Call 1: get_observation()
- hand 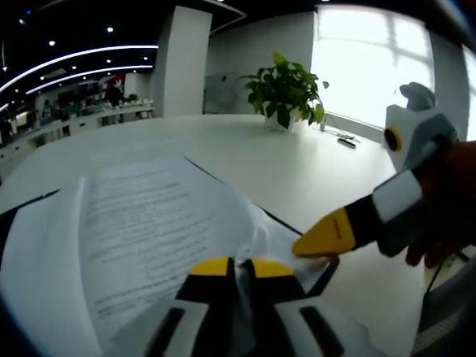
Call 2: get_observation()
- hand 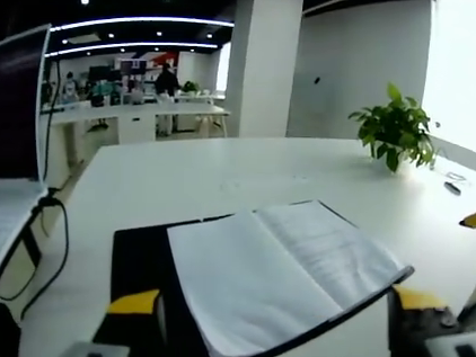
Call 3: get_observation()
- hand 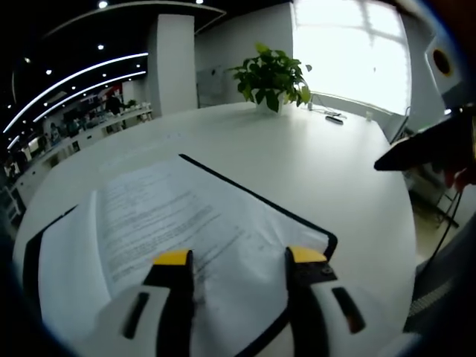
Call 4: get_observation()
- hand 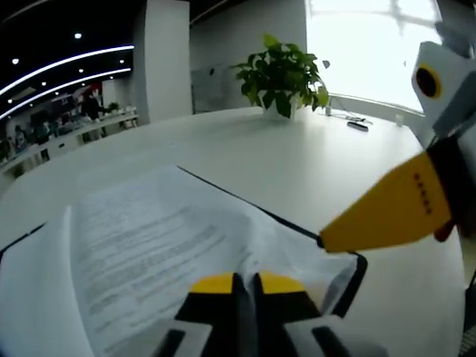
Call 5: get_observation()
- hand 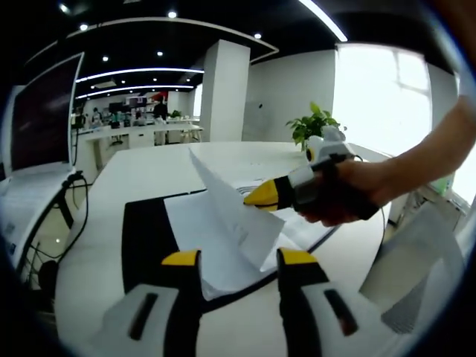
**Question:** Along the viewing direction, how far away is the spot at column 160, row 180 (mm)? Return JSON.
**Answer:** {"value_mm": 478}

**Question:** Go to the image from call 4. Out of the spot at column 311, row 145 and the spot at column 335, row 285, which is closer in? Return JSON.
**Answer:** {"value": "spot at column 335, row 285"}

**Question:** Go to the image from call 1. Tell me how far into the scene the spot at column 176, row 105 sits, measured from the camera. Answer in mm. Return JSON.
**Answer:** {"value_mm": 2468}

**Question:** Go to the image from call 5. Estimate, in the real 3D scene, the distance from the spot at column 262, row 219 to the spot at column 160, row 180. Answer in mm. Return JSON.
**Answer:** {"value_mm": 406}

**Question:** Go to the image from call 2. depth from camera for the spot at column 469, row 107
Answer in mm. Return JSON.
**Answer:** {"value_mm": 1411}

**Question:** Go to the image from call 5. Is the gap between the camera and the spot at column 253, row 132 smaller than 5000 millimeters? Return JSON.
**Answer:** {"value": true}

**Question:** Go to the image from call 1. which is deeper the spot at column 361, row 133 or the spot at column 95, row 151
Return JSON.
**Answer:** {"value": "spot at column 361, row 133"}

